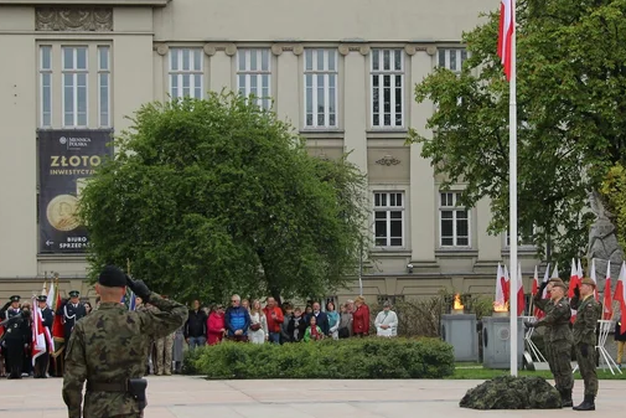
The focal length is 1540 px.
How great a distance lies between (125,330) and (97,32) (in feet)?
172

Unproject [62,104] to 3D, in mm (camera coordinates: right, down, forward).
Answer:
(-9834, -4091, 61349)

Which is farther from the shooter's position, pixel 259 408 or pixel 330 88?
pixel 330 88

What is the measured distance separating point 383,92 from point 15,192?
15146 millimetres

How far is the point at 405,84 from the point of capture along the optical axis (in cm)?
6252

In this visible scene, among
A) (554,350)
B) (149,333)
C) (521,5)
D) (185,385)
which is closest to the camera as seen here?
(149,333)

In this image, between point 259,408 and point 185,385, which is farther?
point 185,385

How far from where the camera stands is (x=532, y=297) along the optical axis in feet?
119

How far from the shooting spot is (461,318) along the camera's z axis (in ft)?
124

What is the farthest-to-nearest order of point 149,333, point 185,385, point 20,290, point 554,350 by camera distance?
point 20,290 > point 185,385 > point 554,350 > point 149,333

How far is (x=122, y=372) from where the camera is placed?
9804 millimetres

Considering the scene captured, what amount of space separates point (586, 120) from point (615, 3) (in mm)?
3630

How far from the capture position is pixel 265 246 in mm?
45233

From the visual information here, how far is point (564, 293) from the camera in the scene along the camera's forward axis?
2152 centimetres

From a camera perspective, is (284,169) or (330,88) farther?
(330,88)

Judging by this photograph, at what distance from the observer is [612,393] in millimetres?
25658

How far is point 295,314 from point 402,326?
1201cm

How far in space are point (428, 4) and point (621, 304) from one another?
30151mm

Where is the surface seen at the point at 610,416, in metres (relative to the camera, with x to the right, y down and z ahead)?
(4.02, 2.80, 20.66)

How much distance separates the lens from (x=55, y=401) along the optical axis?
2514 centimetres

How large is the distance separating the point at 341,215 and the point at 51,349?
19779 millimetres

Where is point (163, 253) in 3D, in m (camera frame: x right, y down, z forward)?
(-4.20, 1.25, 43.55)

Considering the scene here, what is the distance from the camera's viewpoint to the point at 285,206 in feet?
148
